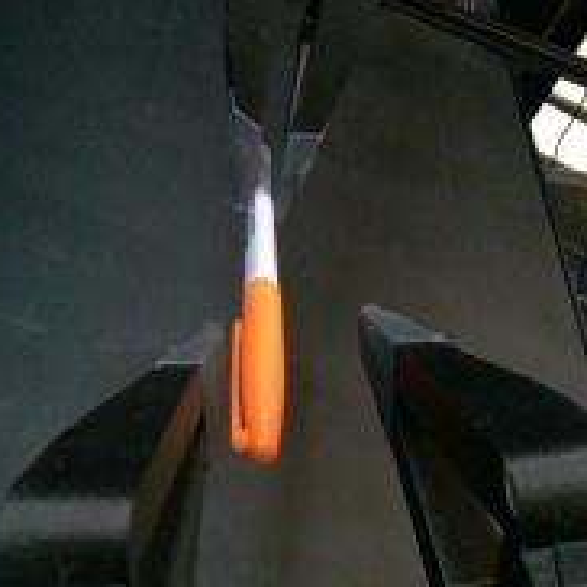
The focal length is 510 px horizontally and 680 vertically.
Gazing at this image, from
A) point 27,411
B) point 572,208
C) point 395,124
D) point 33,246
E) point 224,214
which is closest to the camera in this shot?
point 27,411

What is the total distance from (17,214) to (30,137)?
0.06 metres

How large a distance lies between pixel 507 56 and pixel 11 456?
63.8 cm

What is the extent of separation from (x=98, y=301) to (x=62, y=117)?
134 mm

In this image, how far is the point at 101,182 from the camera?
37.7 cm

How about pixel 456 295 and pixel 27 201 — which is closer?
pixel 27 201

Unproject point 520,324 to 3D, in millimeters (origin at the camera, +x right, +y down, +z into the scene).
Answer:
(196, 20, 441)

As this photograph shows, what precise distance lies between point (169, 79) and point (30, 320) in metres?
0.21

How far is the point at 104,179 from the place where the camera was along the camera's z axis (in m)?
0.38

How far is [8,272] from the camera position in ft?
1.07

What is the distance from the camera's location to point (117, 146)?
0.40 meters

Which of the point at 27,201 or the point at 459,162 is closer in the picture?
the point at 27,201

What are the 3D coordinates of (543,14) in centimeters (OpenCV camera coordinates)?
(40.0, -33.5, 79.6)

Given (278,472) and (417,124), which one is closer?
(278,472)

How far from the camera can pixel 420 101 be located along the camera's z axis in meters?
0.54

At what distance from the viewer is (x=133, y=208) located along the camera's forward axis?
37.6cm

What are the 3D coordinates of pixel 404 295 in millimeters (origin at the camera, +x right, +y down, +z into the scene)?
(91, 1, 417)

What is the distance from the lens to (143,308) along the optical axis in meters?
0.34

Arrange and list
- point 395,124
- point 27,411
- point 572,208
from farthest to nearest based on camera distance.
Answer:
point 572,208 > point 395,124 > point 27,411

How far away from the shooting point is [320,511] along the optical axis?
0.32 metres

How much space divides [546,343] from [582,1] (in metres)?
0.52

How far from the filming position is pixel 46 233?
13.57 inches

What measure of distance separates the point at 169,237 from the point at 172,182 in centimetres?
4.2
